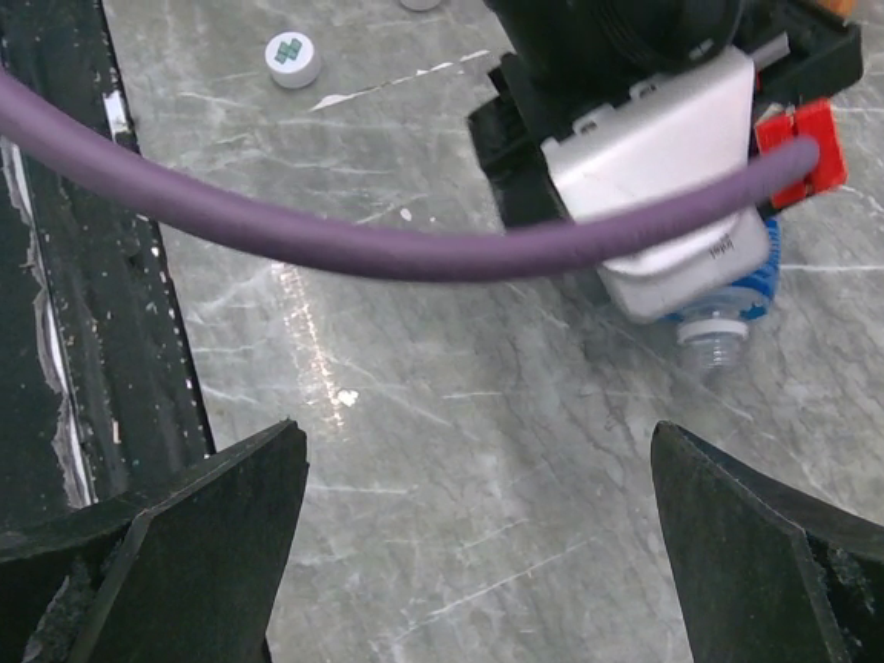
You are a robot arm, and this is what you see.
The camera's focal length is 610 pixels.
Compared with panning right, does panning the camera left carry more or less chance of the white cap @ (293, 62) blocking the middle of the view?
more

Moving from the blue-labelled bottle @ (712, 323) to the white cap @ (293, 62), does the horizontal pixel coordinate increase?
no

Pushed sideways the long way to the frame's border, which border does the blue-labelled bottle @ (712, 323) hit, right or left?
left

